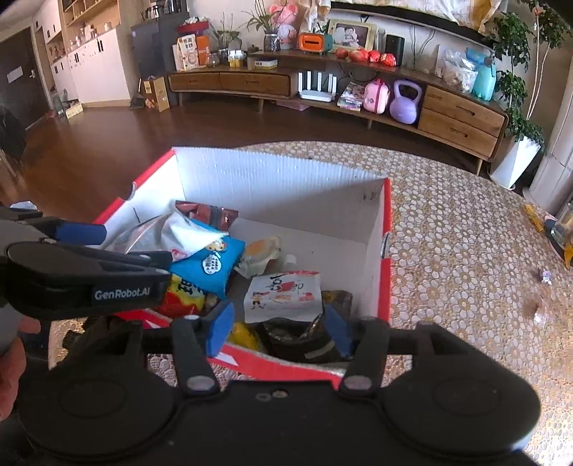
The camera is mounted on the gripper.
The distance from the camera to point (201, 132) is 1.68 meters.
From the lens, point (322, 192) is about 0.31 meters away.
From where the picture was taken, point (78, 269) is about 0.08 meters away.
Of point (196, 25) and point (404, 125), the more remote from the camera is point (196, 25).
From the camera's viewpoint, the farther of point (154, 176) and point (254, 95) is point (254, 95).
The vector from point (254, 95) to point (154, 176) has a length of 1.70 meters.
